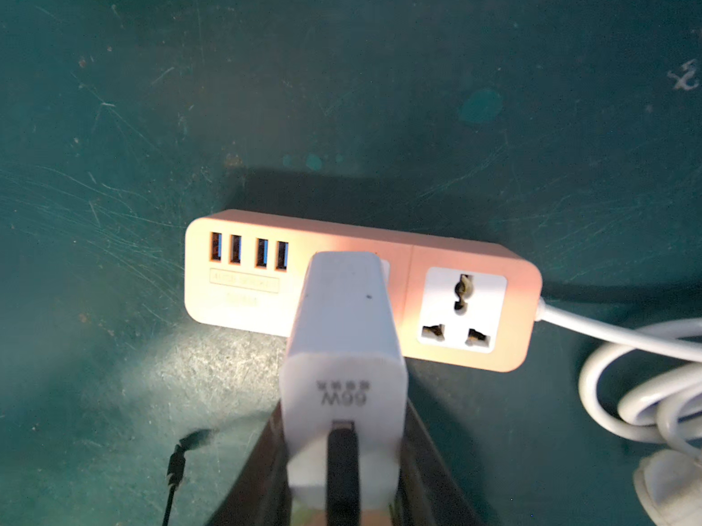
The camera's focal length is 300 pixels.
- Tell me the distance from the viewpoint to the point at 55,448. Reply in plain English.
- The depth is 0.204 m.
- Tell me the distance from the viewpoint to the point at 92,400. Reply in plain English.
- The depth is 0.195 m.
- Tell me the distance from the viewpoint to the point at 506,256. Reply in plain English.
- The depth is 0.133 m.
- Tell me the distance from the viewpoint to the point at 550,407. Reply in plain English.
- The depth is 0.177 m.
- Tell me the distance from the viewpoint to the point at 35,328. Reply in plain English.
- The depth is 0.186 m.
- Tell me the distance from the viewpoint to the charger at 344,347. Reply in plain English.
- The depth is 0.069 m.
